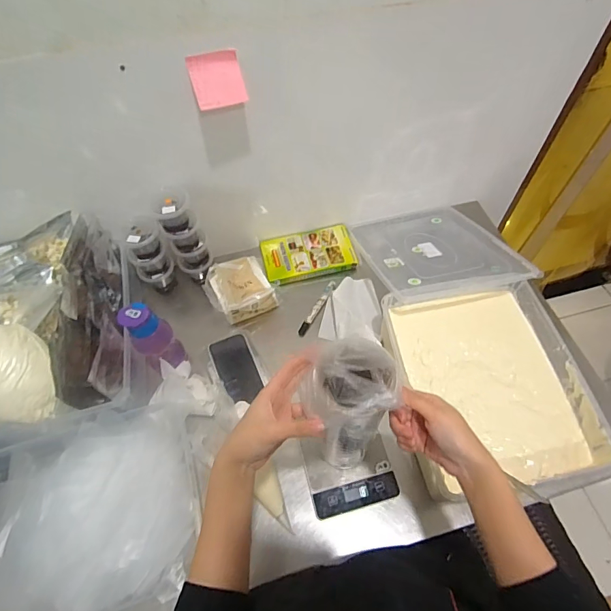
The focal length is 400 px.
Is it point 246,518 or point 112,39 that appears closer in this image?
point 246,518

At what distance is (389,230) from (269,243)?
11.30 inches

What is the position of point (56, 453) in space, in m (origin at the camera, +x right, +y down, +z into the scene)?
(-0.420, 0.250, 0.682)

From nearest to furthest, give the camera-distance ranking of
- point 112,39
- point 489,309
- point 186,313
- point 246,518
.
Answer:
point 246,518 < point 112,39 < point 489,309 < point 186,313

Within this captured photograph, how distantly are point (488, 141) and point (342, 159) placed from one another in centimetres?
32.4

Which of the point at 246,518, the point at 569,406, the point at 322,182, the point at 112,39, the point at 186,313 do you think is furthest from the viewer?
the point at 186,313

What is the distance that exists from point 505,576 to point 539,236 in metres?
1.112

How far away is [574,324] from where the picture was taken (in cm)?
162.1

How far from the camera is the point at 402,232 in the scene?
92.6cm

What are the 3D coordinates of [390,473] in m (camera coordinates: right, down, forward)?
(0.145, 0.284, 0.668)

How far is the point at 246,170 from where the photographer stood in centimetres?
78.8

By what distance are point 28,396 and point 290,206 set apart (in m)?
0.603

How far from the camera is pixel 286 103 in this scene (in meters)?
0.701

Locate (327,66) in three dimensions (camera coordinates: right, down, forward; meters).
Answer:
(0.038, -0.398, 0.668)

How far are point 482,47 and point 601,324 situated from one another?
1.430 m

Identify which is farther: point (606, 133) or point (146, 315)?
point (606, 133)

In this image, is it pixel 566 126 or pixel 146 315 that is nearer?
pixel 146 315

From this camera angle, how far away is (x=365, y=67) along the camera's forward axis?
67.9 centimetres

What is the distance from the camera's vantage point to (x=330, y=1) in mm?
585

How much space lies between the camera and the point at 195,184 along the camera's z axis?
29.79 inches

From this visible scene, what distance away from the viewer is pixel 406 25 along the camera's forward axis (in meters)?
0.625

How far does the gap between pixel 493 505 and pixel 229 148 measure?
0.677 meters

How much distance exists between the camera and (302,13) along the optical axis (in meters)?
0.591
